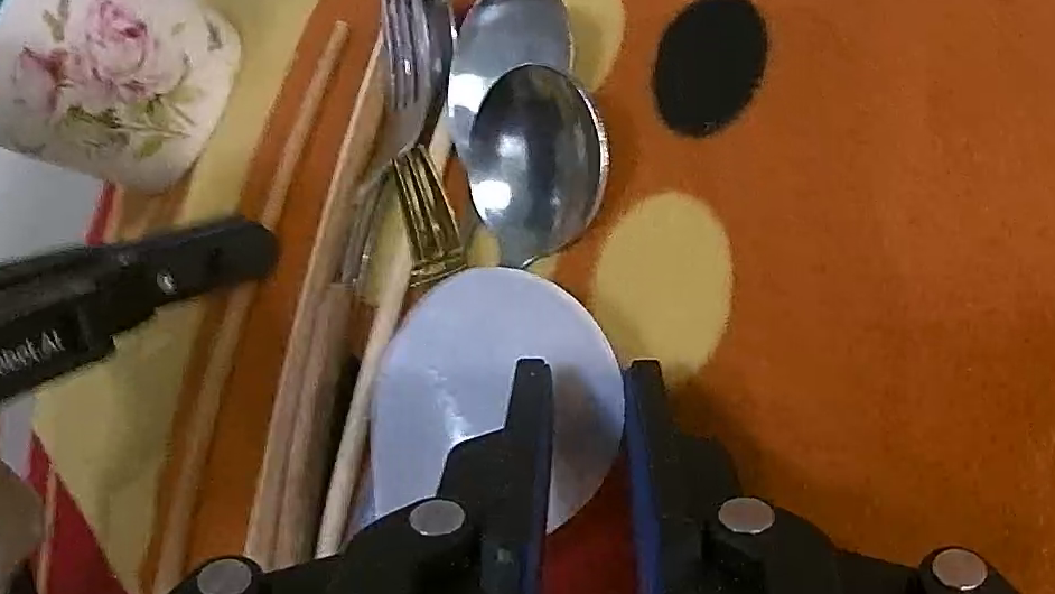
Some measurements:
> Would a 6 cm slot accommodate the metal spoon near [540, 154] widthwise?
yes
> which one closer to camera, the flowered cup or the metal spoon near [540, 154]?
the metal spoon
